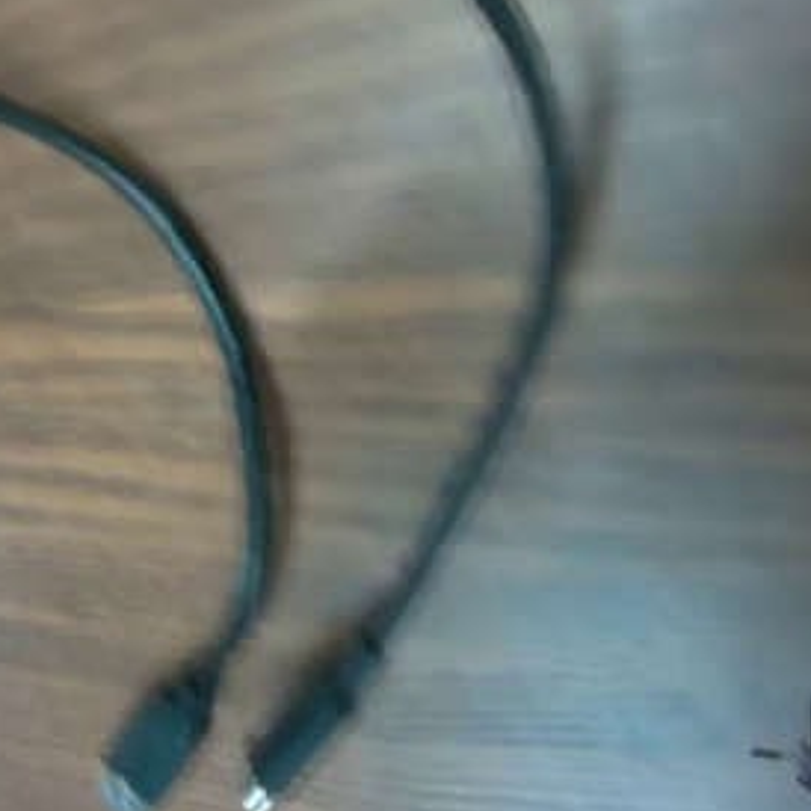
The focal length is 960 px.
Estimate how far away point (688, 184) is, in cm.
13.8
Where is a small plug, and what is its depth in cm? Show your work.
Position in the image: (161, 738)
Edges: (130, 718), (187, 761)
Size in pixels = √((187 − 130)² + (761 − 718)²) = 71 px
Physical size ≈ 1.5 cm
Distance from the camera = focal length × physical size ÷ size in pixels = 960 × 1.5 ÷ 71 = 20.3 cm
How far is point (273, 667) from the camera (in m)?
0.191
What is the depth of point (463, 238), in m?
0.152
